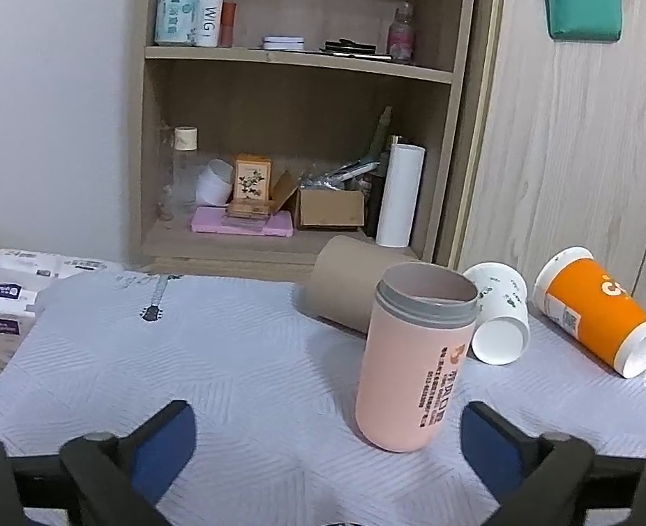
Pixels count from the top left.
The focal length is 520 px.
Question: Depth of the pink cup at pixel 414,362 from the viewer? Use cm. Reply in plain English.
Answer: The pink cup at pixel 414,362 has a depth from the camera of 28.5cm.

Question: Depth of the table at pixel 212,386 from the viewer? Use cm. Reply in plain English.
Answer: The table at pixel 212,386 has a depth from the camera of 36.6cm.

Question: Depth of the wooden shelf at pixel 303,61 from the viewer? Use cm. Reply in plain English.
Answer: The wooden shelf at pixel 303,61 has a depth from the camera of 71.6cm.

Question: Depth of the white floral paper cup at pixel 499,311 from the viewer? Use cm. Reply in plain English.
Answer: The white floral paper cup at pixel 499,311 has a depth from the camera of 42.1cm.

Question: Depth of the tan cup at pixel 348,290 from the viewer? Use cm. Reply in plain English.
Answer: The tan cup at pixel 348,290 has a depth from the camera of 43.6cm.

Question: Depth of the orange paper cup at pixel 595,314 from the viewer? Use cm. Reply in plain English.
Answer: The orange paper cup at pixel 595,314 has a depth from the camera of 45.3cm.

